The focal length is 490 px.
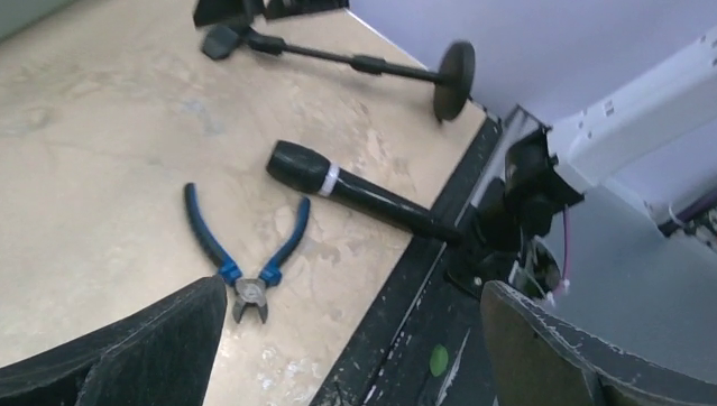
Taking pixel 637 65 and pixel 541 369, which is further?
pixel 637 65

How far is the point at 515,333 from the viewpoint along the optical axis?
0.364 feet

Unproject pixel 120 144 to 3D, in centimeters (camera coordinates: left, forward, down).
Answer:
(23.0, 47.7, -5.7)

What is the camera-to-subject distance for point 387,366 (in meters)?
0.45

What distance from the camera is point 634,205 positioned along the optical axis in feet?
2.48

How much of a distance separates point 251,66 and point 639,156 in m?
0.45

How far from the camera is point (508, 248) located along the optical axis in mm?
550

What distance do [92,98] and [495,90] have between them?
0.58 m

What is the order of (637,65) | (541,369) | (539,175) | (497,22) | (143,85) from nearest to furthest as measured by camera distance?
(541,369), (539,175), (143,85), (637,65), (497,22)

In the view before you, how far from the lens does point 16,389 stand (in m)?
0.07

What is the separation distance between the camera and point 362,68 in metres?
0.64

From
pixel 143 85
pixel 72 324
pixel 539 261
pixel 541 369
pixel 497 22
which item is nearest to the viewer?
pixel 541 369

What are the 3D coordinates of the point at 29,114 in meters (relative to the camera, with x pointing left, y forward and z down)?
(0.304, 0.457, -0.081)

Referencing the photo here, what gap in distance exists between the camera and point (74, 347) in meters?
0.09

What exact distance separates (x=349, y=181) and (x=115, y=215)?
22.3 cm

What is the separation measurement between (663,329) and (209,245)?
57.9cm

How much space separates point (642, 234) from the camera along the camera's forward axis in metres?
0.72

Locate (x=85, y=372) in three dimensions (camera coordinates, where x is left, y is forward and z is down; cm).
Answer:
(4.4, 7.9, 2.7)

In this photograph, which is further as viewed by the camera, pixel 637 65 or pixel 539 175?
pixel 637 65

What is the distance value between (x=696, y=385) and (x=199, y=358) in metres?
0.11

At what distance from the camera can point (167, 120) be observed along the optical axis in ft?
1.69

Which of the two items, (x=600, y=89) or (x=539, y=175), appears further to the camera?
(x=600, y=89)

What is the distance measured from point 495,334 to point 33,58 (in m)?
0.54
